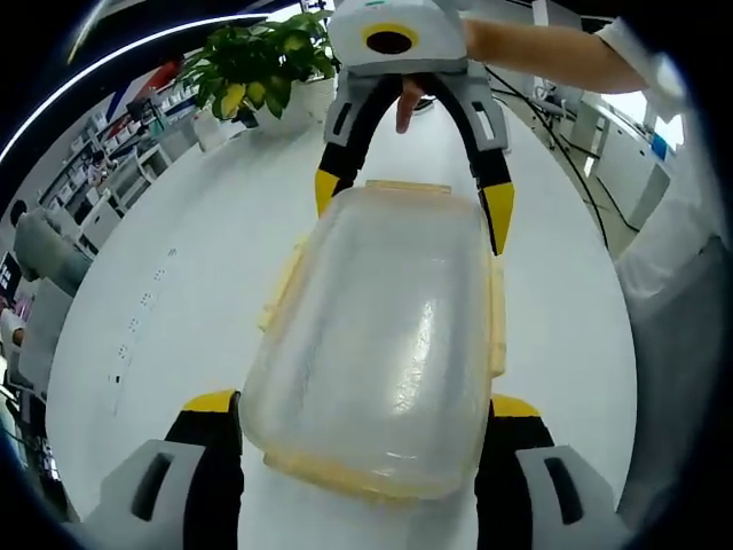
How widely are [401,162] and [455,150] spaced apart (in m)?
0.096

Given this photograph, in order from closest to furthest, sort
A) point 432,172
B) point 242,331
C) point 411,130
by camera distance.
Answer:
point 242,331
point 432,172
point 411,130

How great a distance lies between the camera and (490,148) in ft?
0.371

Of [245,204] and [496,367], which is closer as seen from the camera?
[496,367]

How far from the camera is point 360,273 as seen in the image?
0.353ft

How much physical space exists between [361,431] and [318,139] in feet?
1.548

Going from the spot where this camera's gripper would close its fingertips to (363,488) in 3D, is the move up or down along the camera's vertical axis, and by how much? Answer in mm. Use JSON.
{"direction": "down", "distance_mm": 22}

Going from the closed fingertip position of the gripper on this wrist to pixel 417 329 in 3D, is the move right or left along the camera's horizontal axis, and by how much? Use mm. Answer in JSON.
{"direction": "right", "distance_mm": 24}

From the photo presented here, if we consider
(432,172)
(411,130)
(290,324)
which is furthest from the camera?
(411,130)

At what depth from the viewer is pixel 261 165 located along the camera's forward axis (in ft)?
1.240

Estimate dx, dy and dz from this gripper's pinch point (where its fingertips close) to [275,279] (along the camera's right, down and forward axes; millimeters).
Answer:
(-80, -55, 97)

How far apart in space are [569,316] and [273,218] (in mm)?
334

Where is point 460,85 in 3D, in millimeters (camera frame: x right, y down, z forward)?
(61, -123, 103)

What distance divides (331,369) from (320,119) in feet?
1.666

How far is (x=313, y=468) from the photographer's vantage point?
0.069 metres

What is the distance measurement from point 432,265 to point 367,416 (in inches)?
2.69

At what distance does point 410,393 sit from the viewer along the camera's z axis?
0.253ft

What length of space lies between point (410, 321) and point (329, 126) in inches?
5.72

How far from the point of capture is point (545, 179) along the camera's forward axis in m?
0.259

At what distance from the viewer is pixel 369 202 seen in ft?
0.451

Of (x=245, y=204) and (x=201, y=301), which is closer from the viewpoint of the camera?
(x=201, y=301)

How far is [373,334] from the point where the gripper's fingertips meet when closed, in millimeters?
45

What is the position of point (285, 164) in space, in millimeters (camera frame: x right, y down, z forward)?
(-128, -200, 358)

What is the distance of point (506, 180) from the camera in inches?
4.58

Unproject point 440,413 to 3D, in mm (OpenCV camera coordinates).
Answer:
(27, 44, 72)

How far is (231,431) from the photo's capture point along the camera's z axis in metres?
0.071

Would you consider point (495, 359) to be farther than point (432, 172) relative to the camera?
No
